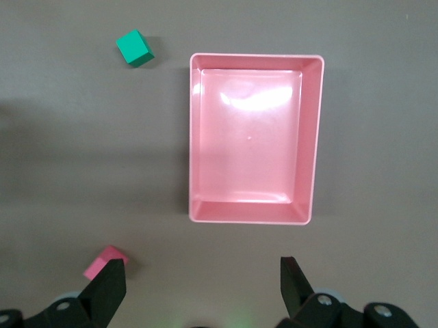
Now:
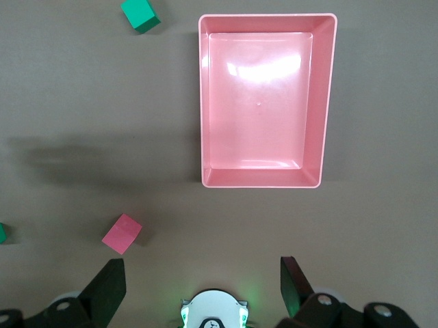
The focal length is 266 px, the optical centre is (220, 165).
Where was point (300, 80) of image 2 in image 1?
[290, 116]
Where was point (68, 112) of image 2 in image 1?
[58, 140]
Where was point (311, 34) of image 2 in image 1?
[300, 73]
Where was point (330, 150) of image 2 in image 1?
[320, 185]
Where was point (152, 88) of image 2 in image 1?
[144, 119]
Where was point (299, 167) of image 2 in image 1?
[289, 201]
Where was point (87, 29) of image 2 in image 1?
[83, 61]
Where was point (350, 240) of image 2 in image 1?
[342, 277]
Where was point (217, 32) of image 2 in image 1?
[209, 68]
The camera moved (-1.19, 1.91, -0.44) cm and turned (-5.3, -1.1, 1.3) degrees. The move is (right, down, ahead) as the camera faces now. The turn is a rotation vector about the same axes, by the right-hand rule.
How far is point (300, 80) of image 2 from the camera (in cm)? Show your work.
In image 1: (290, 116)
Lens distortion: small
Without the rotation = (290, 116) rotated by (5.3, 1.1, -1.3) degrees = (296, 88)
Disparity in y = 88 - 80 = 8 px, too small to triangulate
Depth by eye ~ 57.2 cm
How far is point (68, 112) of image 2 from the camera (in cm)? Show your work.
In image 1: (58, 140)
Lens distortion: small
Without the rotation = (58, 140) rotated by (5.3, 1.1, -1.3) degrees = (62, 119)
Disparity in y = 119 - 112 = 7 px, too small to triangulate
Depth by eye ~ 60.9 cm
